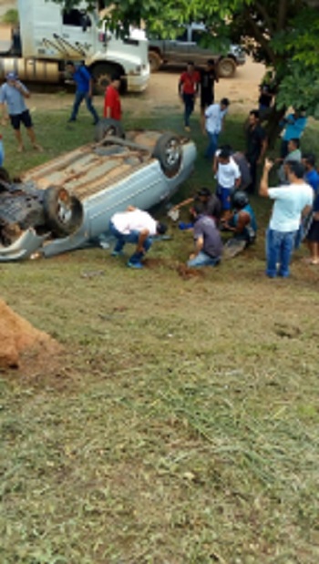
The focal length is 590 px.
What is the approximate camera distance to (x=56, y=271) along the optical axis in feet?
23.6

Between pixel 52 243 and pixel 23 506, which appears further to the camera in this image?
pixel 52 243

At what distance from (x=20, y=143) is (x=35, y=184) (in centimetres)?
408

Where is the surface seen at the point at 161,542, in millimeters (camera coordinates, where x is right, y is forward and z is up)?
(12, 3041, -1338)

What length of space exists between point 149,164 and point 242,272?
2224mm

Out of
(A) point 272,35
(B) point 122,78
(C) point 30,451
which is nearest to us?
(C) point 30,451

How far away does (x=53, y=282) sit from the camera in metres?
6.75

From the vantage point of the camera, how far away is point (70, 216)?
7805 mm

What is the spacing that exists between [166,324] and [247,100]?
41.1 feet

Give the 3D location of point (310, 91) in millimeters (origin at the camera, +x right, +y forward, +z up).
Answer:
(2024, 7949, 2556)

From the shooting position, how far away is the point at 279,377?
453cm

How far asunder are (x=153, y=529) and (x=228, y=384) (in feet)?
4.73

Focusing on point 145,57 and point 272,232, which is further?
point 145,57

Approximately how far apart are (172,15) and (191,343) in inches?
183

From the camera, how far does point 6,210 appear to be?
24.3ft

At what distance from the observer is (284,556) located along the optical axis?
10.00 feet

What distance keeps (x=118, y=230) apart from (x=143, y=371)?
3437 mm

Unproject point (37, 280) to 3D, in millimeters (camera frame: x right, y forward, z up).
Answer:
(-1383, 6730, 21)

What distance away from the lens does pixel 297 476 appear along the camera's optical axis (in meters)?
3.54

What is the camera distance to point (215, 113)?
1102 cm

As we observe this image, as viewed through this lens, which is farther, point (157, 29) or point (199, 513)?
point (157, 29)

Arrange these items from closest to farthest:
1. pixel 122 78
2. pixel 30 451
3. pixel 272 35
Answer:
1. pixel 30 451
2. pixel 272 35
3. pixel 122 78

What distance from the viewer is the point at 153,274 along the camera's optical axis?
761 centimetres
